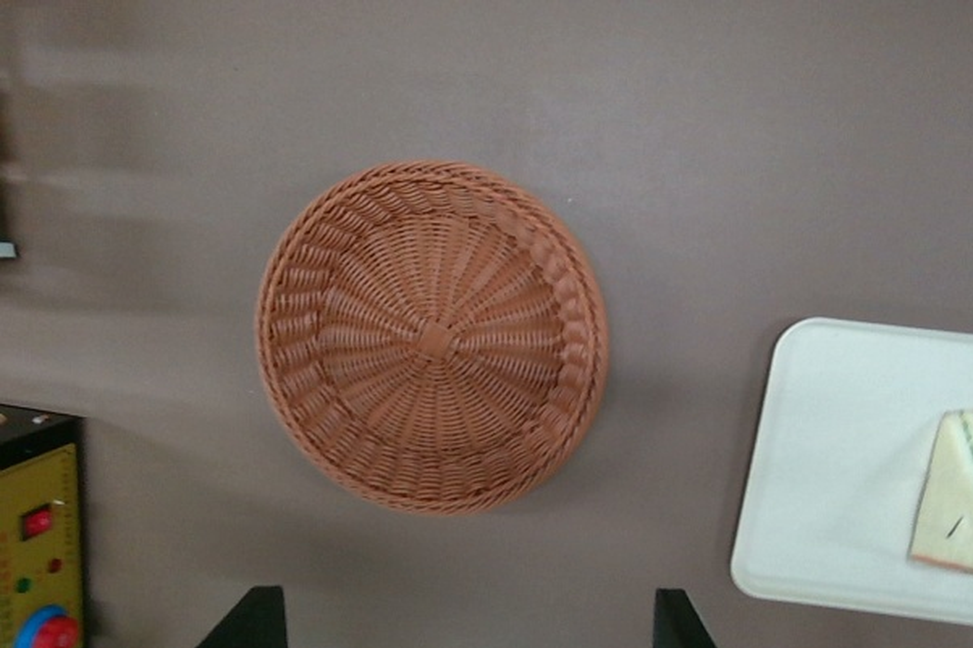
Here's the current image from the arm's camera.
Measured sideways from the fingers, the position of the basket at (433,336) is 6.3 centimeters to the left.
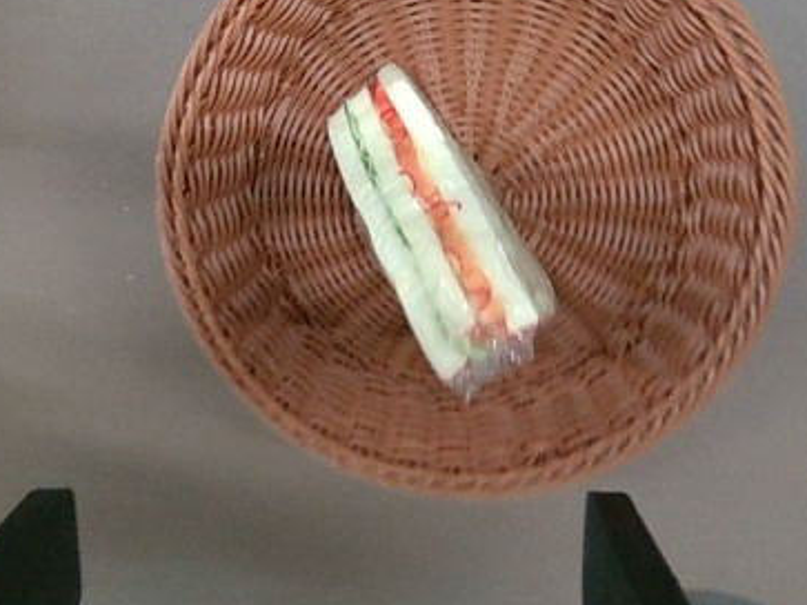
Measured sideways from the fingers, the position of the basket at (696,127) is 15.6 centimeters to the right.
